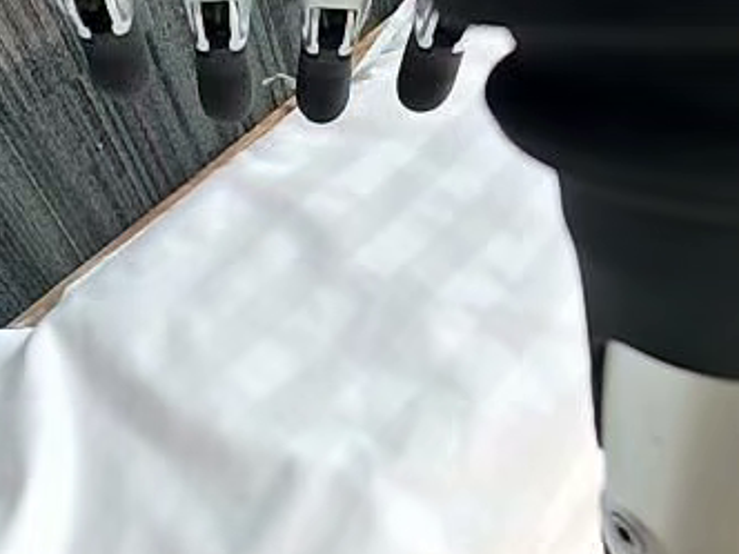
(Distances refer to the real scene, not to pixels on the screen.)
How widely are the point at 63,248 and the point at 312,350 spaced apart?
48.0 centimetres

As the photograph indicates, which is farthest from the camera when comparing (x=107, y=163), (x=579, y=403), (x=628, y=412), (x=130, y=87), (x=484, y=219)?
(x=107, y=163)

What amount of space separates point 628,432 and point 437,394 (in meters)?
0.288

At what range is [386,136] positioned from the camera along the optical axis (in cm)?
48.2

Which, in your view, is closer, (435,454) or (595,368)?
(595,368)

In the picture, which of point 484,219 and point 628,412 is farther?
point 484,219

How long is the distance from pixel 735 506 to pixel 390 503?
10.57 inches

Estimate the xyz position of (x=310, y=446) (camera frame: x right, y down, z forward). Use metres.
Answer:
(-0.029, 0.083, 0.343)

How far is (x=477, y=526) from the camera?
334mm

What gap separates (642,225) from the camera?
0.207 ft

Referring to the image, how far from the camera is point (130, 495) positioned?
328mm

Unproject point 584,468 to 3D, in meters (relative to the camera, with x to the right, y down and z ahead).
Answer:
(0.108, 0.097, 0.364)

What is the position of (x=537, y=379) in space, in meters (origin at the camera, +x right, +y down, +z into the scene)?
(0.088, 0.054, 0.375)

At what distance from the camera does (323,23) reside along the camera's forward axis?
0.530 ft

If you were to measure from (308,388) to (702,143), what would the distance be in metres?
0.319

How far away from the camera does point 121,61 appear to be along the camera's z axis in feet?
0.515

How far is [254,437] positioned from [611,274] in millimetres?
298

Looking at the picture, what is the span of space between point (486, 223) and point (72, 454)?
26.6 centimetres

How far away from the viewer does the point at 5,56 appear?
2.022 ft

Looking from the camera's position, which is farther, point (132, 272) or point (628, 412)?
point (132, 272)

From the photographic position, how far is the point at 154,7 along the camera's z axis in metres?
0.703

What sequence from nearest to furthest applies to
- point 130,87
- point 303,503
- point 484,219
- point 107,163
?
point 130,87
point 303,503
point 484,219
point 107,163

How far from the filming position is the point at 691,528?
0.080 metres
